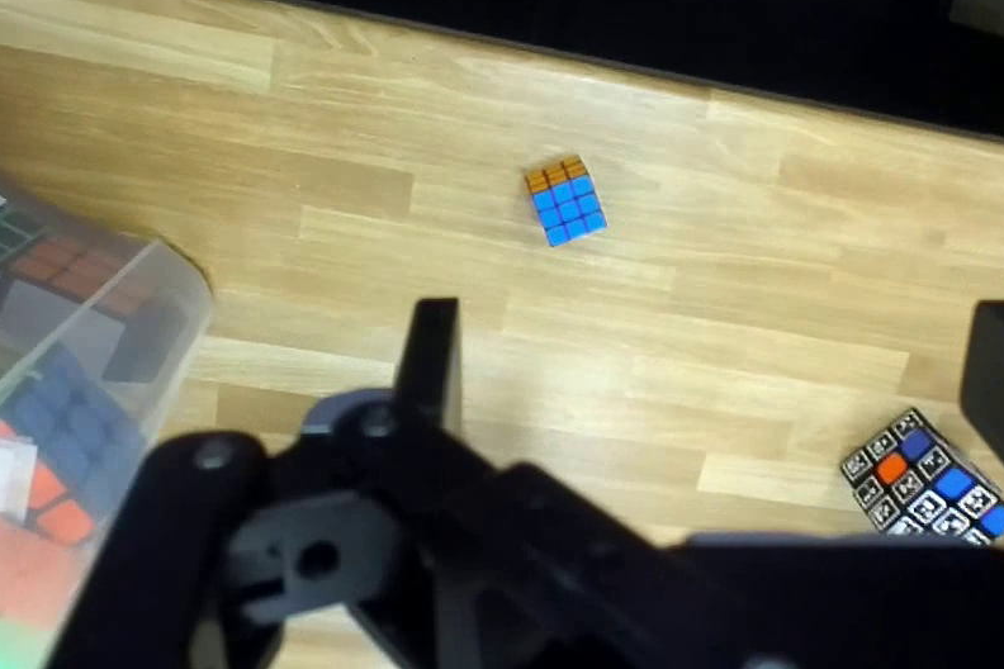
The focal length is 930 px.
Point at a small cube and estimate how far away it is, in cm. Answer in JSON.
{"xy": [563, 194], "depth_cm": 46.2}
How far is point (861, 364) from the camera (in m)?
0.525
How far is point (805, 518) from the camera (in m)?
0.557
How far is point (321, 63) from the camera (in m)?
0.451
